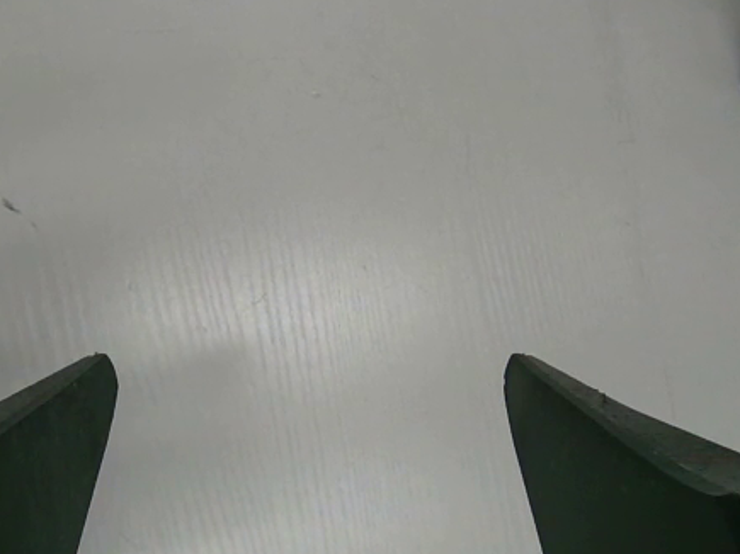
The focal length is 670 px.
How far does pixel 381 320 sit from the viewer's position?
0.982ft

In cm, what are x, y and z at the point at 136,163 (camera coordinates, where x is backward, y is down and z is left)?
(-26.2, -4.5, 9.3)

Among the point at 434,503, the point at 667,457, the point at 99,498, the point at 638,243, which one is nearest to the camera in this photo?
the point at 667,457

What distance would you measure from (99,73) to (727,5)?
0.346 metres

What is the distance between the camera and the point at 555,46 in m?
0.346

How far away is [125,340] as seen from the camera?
0.256m

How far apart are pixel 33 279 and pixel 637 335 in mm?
289

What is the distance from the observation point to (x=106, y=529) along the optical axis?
24.9 cm

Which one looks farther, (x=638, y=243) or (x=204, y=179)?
(x=638, y=243)

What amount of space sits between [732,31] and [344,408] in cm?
31.1

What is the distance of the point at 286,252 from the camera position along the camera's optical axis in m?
0.284

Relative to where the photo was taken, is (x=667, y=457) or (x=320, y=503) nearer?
(x=667, y=457)

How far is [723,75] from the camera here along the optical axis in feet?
1.285

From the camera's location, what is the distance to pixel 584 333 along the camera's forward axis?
1.122 ft

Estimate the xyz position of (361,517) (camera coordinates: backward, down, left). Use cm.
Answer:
(-29.0, 10.5, 0.4)

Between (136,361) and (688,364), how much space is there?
0.932 feet

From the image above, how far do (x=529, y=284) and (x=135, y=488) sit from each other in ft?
0.664

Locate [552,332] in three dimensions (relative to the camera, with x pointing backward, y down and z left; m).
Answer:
(-0.334, 0.027, -0.089)

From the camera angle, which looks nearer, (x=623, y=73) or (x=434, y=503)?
(x=434, y=503)

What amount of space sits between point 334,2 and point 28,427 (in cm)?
25.0

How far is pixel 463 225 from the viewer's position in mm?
318

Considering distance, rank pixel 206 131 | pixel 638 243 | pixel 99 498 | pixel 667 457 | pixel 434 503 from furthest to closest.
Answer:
pixel 638 243
pixel 434 503
pixel 206 131
pixel 99 498
pixel 667 457

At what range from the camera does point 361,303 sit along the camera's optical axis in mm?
296
